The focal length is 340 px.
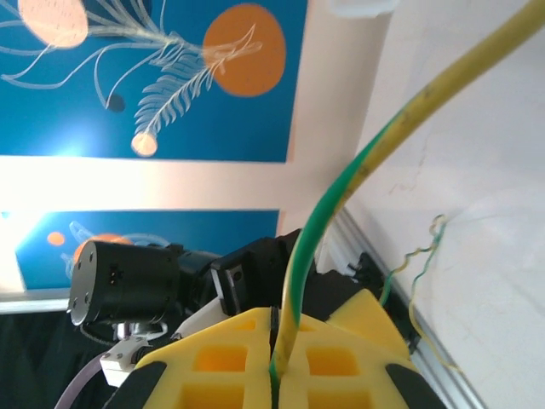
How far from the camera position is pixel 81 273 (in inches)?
9.50

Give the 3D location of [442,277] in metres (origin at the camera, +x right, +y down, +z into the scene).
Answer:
(0.233, 0.099, 0.451)

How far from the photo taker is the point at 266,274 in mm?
202

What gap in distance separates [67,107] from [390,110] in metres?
0.590

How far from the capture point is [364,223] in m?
0.665

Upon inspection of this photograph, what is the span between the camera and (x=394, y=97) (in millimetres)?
558

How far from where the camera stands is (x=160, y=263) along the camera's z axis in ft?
0.796

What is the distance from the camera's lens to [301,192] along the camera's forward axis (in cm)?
80.7

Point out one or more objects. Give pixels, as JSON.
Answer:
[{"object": "green-yellow cable", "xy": [341, 187]}]

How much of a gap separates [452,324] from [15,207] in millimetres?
832

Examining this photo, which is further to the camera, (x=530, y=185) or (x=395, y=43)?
(x=395, y=43)

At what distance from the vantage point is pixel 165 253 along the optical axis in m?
0.252

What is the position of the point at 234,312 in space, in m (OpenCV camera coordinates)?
(-0.021, 0.063, 0.196)

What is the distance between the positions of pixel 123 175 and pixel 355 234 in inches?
19.79

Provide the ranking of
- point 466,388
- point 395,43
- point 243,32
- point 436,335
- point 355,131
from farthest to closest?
point 355,131
point 243,32
point 395,43
point 436,335
point 466,388

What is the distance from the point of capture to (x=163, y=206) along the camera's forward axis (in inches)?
29.88

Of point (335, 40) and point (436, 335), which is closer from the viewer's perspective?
point (436, 335)

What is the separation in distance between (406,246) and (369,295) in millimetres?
393
